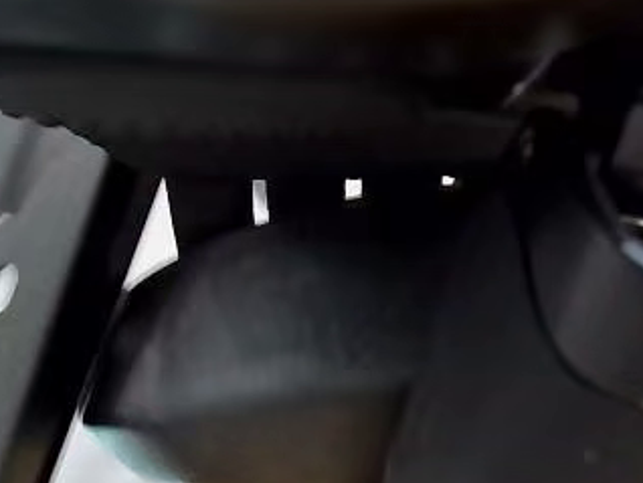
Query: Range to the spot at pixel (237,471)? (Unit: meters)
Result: That's 0.075 meters.
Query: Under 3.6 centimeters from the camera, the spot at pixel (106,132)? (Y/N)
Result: N
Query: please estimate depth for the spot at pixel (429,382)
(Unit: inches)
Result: It's roughly 2.4 inches from the lens.
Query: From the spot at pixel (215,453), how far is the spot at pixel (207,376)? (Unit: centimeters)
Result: About 1.0 centimeters, straight-line.
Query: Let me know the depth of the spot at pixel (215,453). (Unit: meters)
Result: I'd say 0.074 meters.
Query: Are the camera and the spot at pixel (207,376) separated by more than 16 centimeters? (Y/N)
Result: N
